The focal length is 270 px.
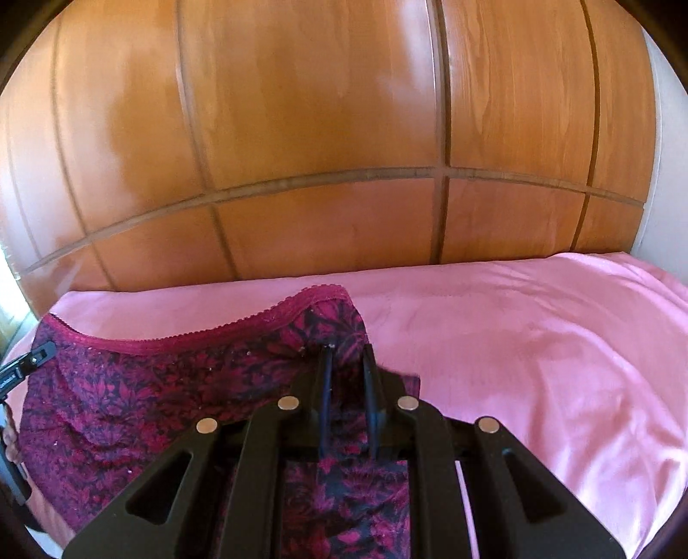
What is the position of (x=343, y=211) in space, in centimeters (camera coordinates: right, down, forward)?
(0.1, -11.5, 39.9)

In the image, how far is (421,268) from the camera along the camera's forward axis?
17.03 inches

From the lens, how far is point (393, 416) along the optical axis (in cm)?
7.3

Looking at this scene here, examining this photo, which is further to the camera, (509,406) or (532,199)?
(532,199)

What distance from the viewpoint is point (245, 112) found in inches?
11.44

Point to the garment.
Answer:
(150, 387)

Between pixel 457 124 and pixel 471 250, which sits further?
pixel 471 250

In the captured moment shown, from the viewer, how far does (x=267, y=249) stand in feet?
1.462

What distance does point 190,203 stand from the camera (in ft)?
1.242

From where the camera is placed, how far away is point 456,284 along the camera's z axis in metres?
0.400

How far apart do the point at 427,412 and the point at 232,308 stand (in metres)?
0.400

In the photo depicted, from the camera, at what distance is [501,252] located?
0.429 m

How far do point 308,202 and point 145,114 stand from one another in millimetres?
334

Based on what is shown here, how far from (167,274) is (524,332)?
65.4cm

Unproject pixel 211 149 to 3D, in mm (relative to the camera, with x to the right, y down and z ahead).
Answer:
(-195, -202, 320)

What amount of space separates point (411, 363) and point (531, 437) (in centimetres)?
16.8

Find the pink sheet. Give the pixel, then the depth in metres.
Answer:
[537,344], 0.279 metres

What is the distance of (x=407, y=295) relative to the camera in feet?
1.306

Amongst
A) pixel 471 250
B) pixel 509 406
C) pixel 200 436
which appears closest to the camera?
pixel 200 436
